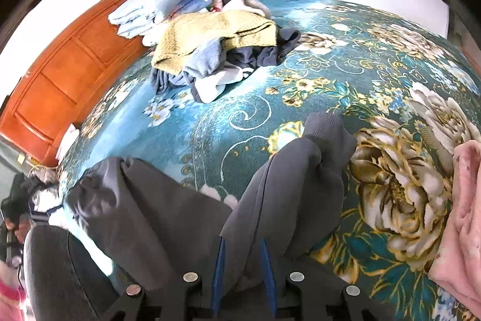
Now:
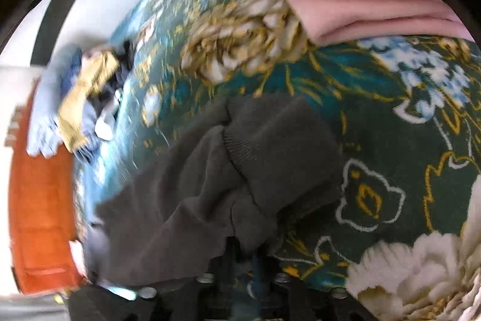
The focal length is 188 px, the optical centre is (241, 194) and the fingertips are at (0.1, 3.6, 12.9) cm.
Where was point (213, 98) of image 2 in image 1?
[355, 235]
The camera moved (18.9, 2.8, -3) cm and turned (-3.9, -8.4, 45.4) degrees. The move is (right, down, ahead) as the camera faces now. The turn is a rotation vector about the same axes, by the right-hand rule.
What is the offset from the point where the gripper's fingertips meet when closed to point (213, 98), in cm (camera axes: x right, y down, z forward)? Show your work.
Match in image 1: (355, 235)
Lens distortion: too large to triangulate
Depth ≈ 20.1 cm
Right of the camera ≈ -3.3 cm
Down from the camera ≈ -11.4 cm
From the fingertips = (right, down, depth) - fingertips = (-3.3, -11.4, 20.1) - (0.1, 3.6, 12.9) = (-3.4, -15.0, 7.2) cm
Is that point where the fingertips would close? no
